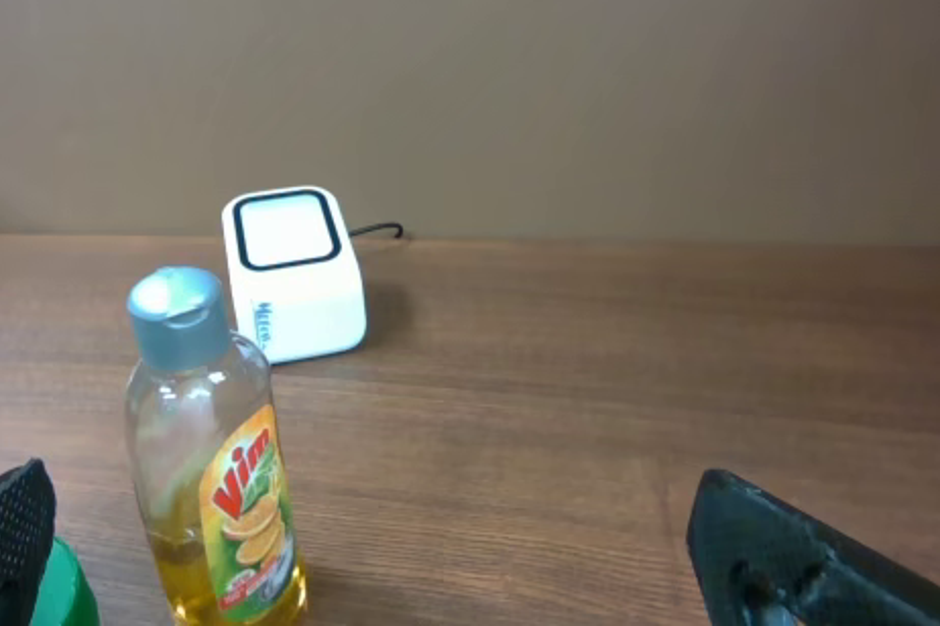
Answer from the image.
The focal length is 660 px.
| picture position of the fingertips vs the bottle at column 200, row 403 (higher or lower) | Lower |
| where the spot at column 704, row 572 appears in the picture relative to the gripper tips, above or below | Below |
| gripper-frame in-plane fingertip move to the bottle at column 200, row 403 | Left: 6.0 centimetres and down: 7.0 centimetres |
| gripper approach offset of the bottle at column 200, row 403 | 11.5 centimetres |
